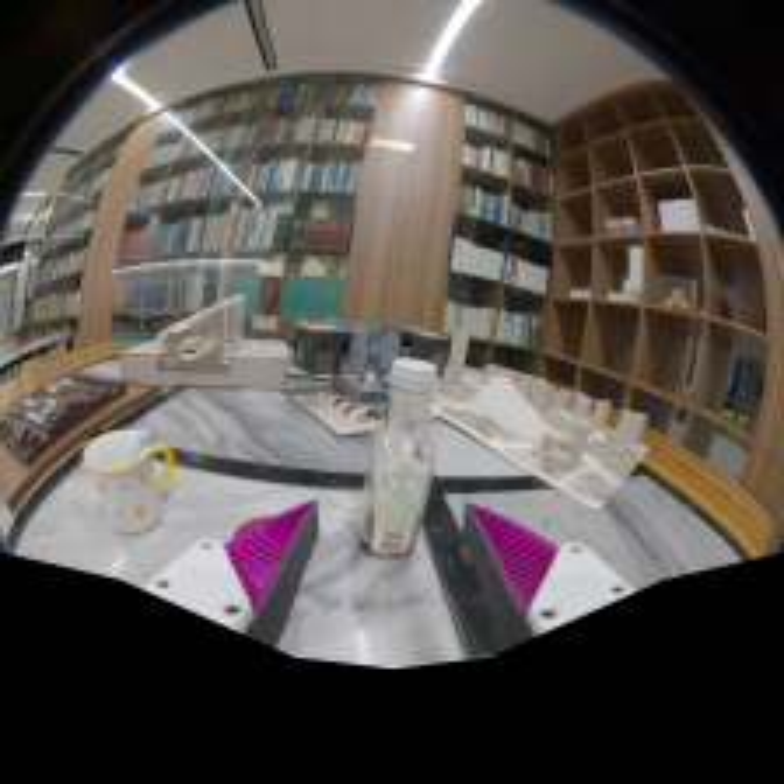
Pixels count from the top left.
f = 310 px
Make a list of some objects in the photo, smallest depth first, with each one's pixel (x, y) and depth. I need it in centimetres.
1. clear glass bottle: [400, 463], 26.5 cm
2. white architectural model: [208, 348], 73.0 cm
3. white architectural model: [558, 435], 73.3 cm
4. white architectural model: [631, 288], 140.9 cm
5. book: [285, 222], 192.3 cm
6. wooden bookshelf: [505, 152], 200.2 cm
7. book: [250, 288], 205.5 cm
8. book: [271, 288], 208.2 cm
9. book: [302, 295], 210.2 cm

